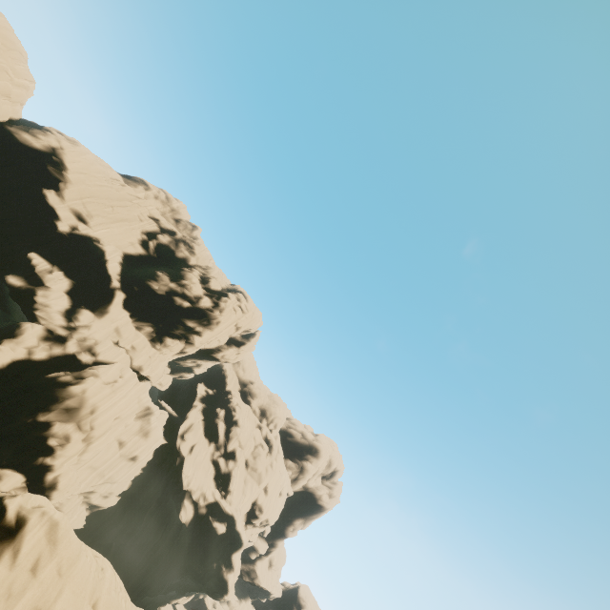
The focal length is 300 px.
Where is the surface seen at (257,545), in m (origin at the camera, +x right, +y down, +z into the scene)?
(-11.59, 59.13, 74.94)

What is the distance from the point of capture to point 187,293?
41.9 meters

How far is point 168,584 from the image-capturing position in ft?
129

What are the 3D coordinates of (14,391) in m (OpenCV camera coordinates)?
(-26.57, 7.90, 27.92)

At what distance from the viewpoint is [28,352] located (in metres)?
28.7

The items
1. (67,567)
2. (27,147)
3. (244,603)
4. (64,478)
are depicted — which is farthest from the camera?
(244,603)

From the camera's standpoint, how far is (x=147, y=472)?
40969 mm

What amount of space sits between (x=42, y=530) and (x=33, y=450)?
86.2 ft

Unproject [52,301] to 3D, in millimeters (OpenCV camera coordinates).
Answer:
(-26360, -349, 31891)

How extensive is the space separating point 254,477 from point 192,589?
15383 mm

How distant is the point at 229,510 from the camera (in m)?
42.9

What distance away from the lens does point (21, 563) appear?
9.45 metres

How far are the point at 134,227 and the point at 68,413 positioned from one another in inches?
1064

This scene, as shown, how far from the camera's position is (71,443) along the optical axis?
30062 millimetres

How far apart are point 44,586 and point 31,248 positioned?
119ft

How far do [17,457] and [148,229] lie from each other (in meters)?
32.3

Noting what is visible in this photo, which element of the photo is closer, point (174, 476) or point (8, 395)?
point (8, 395)

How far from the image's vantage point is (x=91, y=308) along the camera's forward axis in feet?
114

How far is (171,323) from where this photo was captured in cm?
4075

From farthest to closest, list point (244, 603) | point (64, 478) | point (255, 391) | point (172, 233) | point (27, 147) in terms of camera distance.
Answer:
point (244, 603) → point (255, 391) → point (172, 233) → point (27, 147) → point (64, 478)

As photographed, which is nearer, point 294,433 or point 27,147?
point 27,147

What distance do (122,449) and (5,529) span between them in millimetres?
31022

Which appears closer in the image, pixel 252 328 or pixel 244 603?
pixel 252 328
